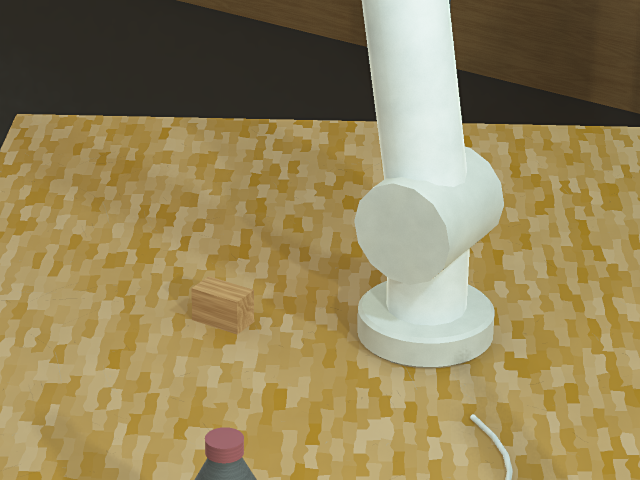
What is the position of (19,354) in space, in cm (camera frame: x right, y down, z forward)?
(-30.3, 11.5, 185.4)

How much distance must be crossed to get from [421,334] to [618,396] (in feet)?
0.663

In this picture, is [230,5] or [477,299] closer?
[477,299]

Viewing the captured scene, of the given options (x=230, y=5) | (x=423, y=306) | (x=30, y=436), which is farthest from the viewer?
(x=230, y=5)

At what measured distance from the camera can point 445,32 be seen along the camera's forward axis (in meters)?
1.740

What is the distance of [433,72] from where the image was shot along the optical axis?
1.740 metres

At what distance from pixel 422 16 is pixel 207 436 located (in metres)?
0.509

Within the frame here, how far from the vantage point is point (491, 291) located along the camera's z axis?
6.501 feet

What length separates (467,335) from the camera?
1.831 metres

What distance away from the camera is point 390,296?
6.092 feet

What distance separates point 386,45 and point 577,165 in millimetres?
606

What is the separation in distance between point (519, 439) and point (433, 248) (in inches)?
7.93

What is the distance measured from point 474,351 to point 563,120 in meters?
2.429

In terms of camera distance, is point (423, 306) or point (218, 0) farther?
point (218, 0)

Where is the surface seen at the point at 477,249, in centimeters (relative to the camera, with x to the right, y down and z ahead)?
(17.7, 1.1, 207.0)

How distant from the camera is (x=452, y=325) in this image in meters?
1.844

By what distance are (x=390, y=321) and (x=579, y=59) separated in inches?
100.05

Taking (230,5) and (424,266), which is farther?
(230,5)

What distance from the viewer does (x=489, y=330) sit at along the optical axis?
1858 millimetres

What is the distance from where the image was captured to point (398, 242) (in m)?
1.794

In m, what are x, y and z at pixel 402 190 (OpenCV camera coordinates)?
(0.079, -0.048, 1.767)

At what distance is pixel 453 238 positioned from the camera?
1768 mm

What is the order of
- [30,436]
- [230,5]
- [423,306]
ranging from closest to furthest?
[30,436] < [423,306] < [230,5]
